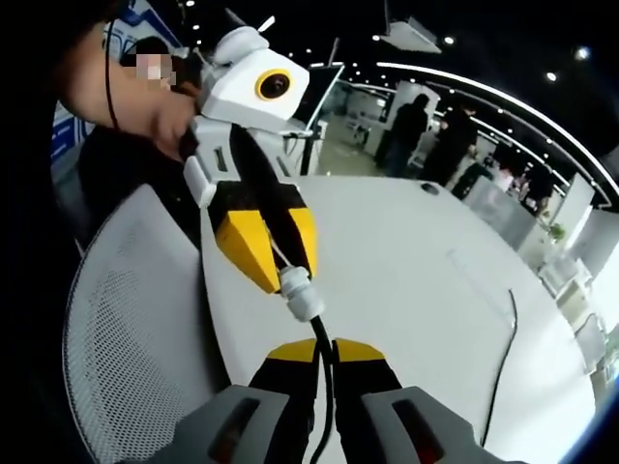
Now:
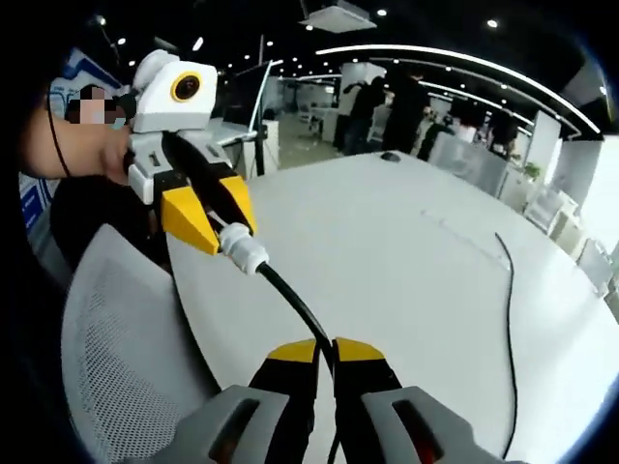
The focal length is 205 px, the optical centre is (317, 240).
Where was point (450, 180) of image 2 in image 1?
[479, 225]
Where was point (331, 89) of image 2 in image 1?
[382, 102]
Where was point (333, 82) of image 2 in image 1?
[386, 96]
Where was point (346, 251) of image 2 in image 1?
[374, 273]
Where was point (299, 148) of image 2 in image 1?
[339, 152]
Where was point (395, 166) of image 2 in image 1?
[432, 199]
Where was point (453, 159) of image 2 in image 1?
[484, 201]
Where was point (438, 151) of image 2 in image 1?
[475, 193]
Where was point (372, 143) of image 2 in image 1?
[412, 167]
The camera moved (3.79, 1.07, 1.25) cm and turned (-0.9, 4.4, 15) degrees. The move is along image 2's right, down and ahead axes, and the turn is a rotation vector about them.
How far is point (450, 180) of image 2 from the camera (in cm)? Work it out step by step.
In image 1: (479, 225)
Lens distortion: too large to triangulate
Estimated depth ≈ 79.0 cm
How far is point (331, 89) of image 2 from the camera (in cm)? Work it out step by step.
In image 1: (382, 102)
Lens distortion: too large to triangulate
Estimated depth ≈ 398.1 cm
